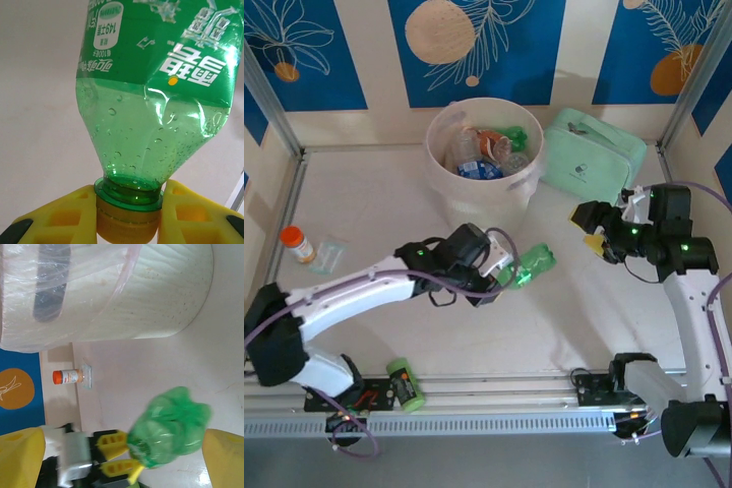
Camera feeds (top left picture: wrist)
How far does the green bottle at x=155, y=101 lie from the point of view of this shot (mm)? Around 61mm.
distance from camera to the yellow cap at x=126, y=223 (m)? I'd estimate 0.067m.
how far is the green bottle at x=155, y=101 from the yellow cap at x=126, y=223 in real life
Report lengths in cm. ~4.2cm
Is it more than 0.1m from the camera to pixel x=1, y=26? yes
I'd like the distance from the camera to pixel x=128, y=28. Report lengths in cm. 6.0cm.
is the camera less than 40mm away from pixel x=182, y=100 no
